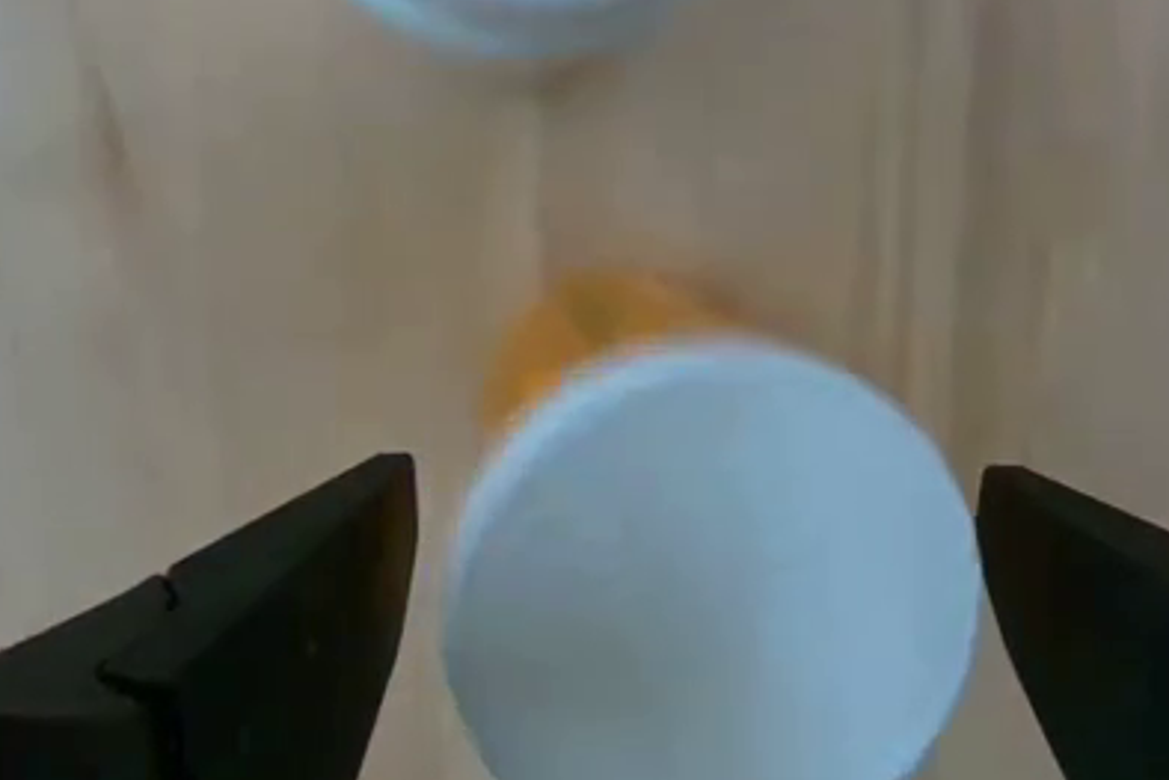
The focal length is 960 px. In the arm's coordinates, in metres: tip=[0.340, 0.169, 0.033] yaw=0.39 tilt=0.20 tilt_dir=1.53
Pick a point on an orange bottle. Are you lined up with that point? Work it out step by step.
Orange bottle: at (710, 588)
Where the gripper would land: (715, 514)
Offset right in the picture: about -0.006 m
Offset up in the picture: about 0.006 m, ignoring height (the point only appears below the landing spot because of the viewpoint)
Picture right, in the arm's axes = (cos(yaw), sin(yaw)) = (cos(0.39), sin(0.39)) = (0.925, 0.380)
Picture up, in the arm's axes = (-sin(yaw), cos(yaw)) = (-0.380, 0.925)
Move = offset right * picture right + offset up * picture up = -0.006 * (0.925, 0.380) + 0.006 * (-0.380, 0.925) = (-0.008, 0.003) m
New position = tip + move = (0.340, 0.169) + (-0.008, 0.003) = (0.332, 0.172) m
Distance to move = sqrt((-0.008)^2 + 0.003^2) = 0.009 m
Lined up (within 0.02 m)? 0.009 < 0.02, so yes
